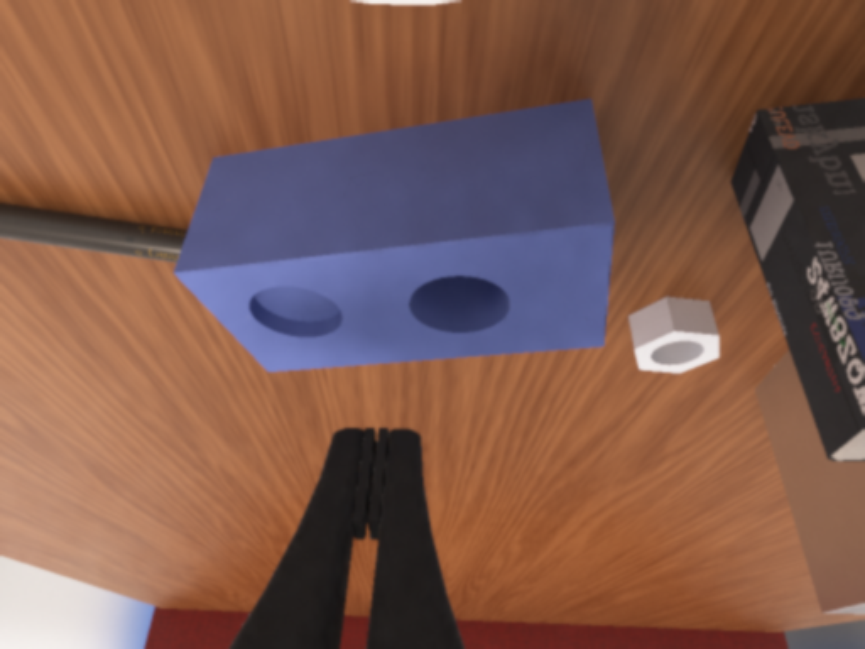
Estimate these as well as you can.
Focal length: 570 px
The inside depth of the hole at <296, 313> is 0.005 m.
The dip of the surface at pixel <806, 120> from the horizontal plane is 90°.
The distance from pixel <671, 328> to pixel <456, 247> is 0.099 m.
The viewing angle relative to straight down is 58°.
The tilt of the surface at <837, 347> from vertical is 0°.
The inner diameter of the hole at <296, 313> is 0.022 m.
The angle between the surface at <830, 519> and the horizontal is 90°.
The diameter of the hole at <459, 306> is 0.023 m.
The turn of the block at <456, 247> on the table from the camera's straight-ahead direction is 77°.
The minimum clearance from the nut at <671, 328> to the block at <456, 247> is 0.043 m.
